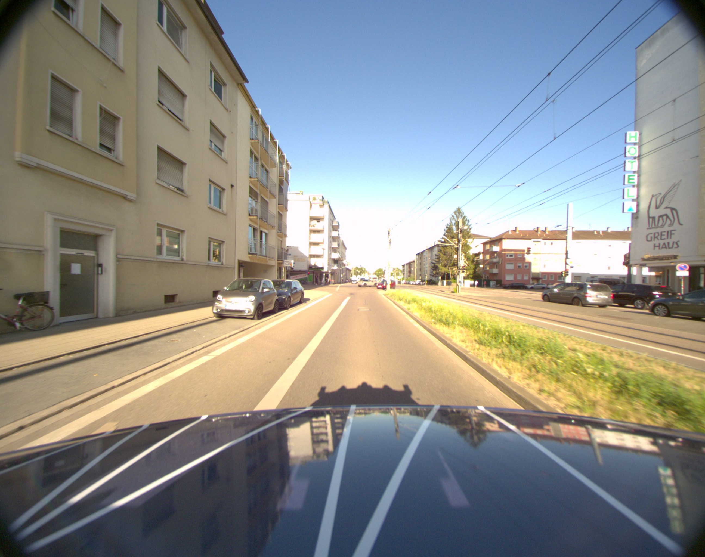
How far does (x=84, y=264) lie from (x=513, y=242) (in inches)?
2784

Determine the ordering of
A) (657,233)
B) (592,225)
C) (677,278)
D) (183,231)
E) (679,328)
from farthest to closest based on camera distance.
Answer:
(592,225), (677,278), (657,233), (183,231), (679,328)

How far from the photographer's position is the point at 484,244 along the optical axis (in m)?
69.1

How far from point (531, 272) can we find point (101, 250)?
7305 cm

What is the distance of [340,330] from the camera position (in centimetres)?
791

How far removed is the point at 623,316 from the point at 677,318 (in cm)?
156

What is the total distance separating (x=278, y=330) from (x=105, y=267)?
5.88 metres

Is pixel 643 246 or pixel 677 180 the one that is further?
pixel 643 246

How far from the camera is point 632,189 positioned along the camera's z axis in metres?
24.1

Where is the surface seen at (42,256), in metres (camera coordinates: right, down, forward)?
(-8.03, -0.63, 6.38)

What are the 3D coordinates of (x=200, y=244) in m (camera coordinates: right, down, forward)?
(-7.76, -1.89, 12.55)

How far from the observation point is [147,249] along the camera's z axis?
31.0 feet

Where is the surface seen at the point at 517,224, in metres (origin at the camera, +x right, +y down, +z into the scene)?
(41.56, -14.35, 63.03)

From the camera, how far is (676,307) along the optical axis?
11094 mm

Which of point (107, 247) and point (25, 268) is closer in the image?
point (25, 268)

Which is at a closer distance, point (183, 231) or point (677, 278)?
point (183, 231)

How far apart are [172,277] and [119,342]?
550cm

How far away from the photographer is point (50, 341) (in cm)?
574

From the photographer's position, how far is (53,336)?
244 inches

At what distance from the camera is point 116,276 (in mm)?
8299

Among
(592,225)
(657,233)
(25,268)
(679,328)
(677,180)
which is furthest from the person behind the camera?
(592,225)

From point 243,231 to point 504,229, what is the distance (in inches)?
2705

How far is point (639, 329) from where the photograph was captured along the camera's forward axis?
7735 mm
